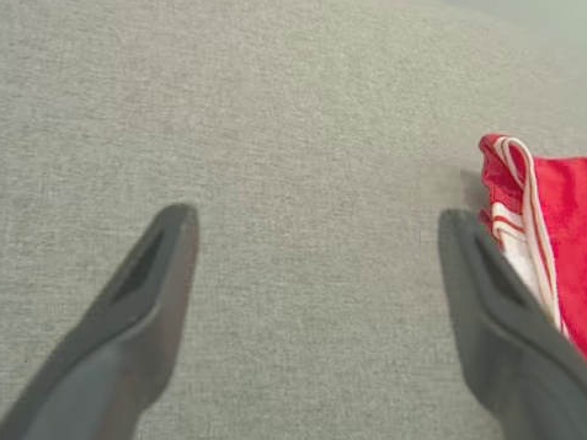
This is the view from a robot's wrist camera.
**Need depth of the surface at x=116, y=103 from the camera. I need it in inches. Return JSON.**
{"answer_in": 11.0}

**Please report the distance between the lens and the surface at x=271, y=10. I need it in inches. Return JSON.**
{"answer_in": 15.3}

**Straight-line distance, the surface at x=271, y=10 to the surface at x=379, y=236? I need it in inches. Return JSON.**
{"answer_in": 7.2}

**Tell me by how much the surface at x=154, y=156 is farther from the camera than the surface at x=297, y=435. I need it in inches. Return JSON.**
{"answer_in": 1.7}

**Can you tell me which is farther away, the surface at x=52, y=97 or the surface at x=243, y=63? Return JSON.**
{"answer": "surface at x=243, y=63"}

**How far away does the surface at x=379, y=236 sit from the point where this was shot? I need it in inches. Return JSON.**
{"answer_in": 11.5}

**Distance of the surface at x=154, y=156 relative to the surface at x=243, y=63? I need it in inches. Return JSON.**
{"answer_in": 3.7}

